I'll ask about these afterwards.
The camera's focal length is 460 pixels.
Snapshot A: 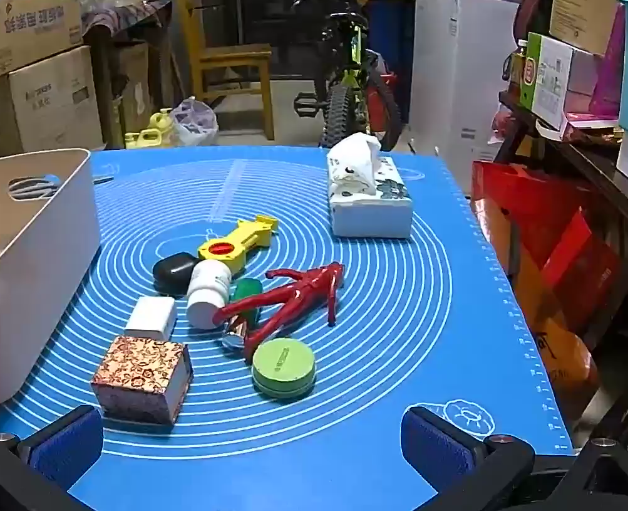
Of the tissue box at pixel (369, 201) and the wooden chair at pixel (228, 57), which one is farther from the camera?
wooden chair
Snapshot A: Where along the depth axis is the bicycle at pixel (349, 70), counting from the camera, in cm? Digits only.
131.8
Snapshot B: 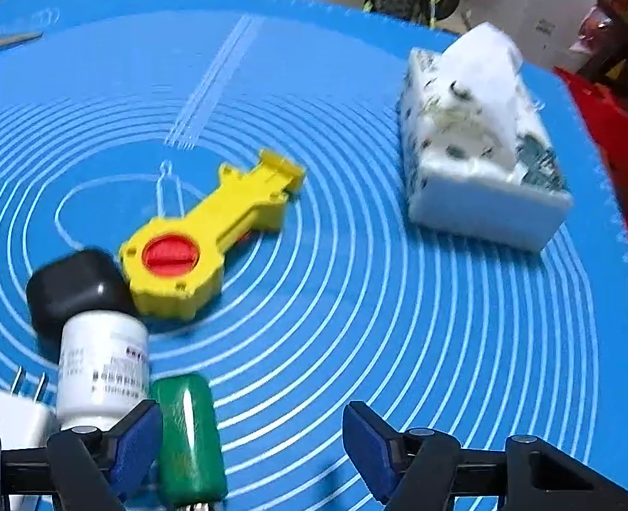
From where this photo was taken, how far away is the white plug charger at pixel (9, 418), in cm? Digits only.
14.8
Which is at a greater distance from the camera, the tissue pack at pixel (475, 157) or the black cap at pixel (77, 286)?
tissue pack
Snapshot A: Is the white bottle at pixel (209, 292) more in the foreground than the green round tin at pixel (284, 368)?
no
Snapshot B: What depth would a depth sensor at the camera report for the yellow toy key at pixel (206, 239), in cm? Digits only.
21.1
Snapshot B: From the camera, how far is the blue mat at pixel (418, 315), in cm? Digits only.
23.3
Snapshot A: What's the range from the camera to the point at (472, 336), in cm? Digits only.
40.4
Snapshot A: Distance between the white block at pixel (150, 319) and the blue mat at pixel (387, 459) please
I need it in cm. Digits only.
22.2
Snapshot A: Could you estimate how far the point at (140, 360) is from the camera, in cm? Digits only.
31.2
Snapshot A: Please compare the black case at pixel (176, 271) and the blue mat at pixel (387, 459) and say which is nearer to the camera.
blue mat
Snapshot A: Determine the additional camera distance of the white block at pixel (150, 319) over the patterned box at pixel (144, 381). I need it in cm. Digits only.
8.0
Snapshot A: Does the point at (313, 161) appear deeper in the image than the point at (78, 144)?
no
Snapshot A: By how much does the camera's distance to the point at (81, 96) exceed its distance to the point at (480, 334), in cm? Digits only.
80.9
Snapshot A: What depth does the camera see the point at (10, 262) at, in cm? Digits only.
29.5
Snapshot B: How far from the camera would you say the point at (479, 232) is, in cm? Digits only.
26.2
